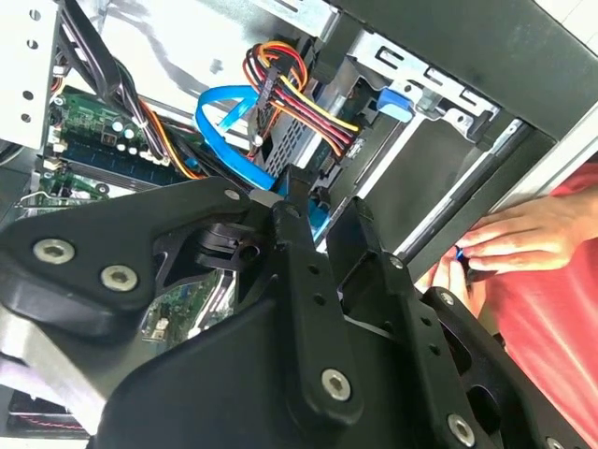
In this image, the depth of the spot at <462, 410> is roughly 7.4 centimetres.
Measured from the camera, the farther of the spot at <403, 29> and the spot at <515, 337> is the spot at <515, 337>.
The range from the camera to the spot at <342, 428> is 6.1 centimetres.
Seen from the camera, the spot at <483, 358> lies at a depth of 10.5 centimetres.
From the viewpoint of this photo, the spot at <248, 395> is 6.5 centimetres away.
The distance separating the spot at <483, 358> and the spot at <462, 410> is roughly 3.7 centimetres.
